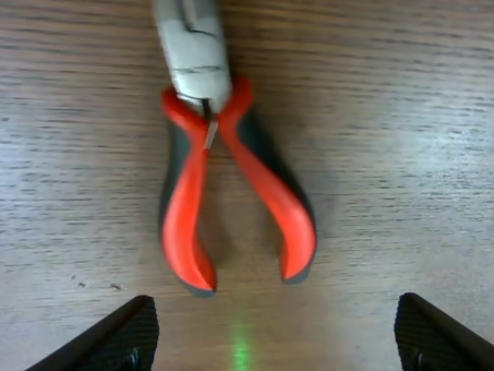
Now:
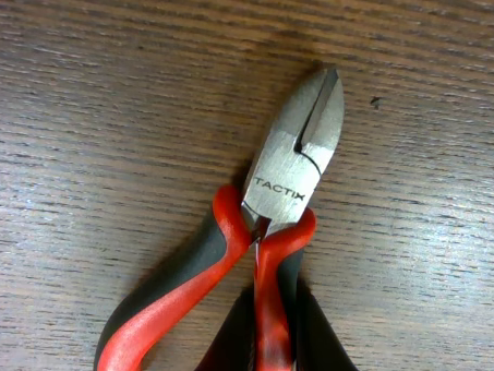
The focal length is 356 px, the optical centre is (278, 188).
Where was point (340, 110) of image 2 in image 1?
out of view
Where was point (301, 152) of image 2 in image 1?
moved
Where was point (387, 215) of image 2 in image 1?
[426, 51]
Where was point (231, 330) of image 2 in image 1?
on the gripper
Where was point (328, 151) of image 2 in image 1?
moved
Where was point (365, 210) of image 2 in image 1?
[407, 46]
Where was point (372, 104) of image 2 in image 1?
out of view
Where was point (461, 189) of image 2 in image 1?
out of view
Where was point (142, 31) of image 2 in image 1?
out of view
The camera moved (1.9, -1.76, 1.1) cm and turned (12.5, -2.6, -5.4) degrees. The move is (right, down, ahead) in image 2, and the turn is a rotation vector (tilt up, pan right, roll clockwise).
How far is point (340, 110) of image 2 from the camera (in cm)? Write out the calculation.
Same point in image 1: out of view, so can't triangulate
Depth ≈ 6.7 cm
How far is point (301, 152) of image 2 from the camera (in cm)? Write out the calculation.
Same point in image 1: it moved, so can't triangulate
Depth ≈ 7.0 cm
